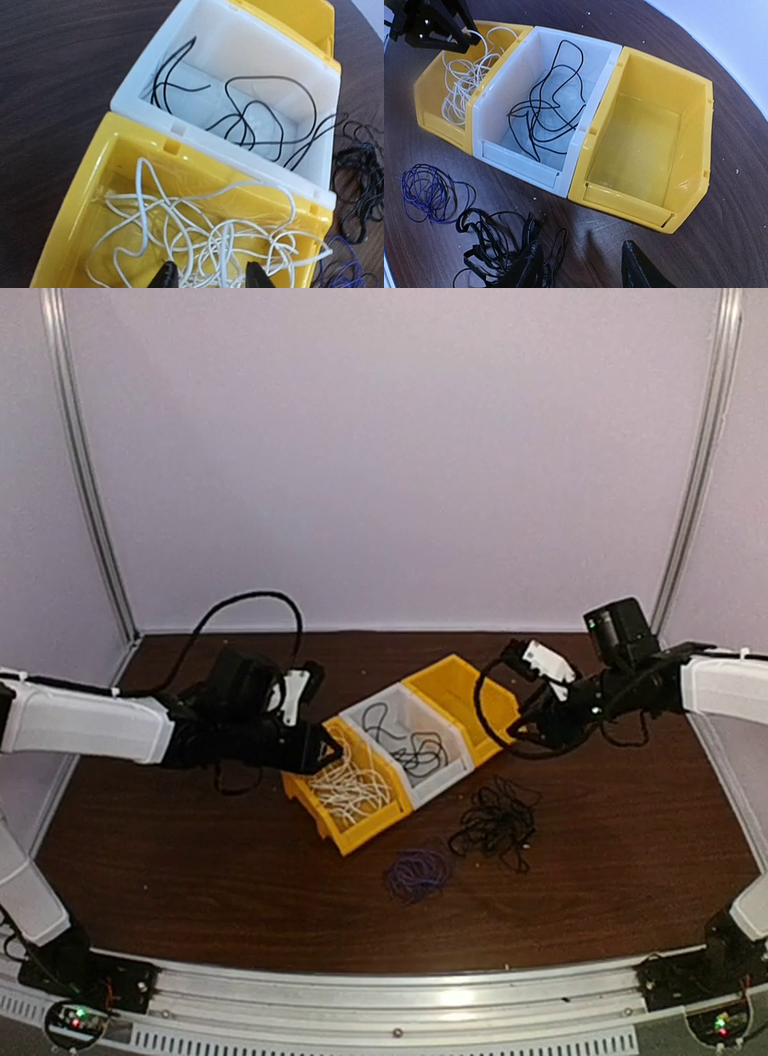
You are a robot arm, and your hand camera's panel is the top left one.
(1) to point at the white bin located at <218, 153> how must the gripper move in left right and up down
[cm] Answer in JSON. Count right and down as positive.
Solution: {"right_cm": 0.3, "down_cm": -3.0}
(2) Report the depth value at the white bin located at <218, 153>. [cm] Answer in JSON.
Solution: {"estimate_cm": 12.5}
